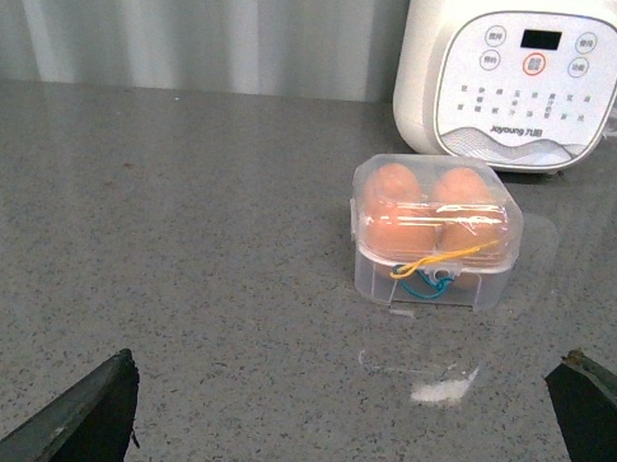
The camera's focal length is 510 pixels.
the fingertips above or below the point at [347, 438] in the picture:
above
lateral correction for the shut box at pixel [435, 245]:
right by 7.1cm
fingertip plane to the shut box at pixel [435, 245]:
18.1cm
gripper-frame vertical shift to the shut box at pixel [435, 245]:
down by 6.8cm
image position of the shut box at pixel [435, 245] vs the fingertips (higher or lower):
higher
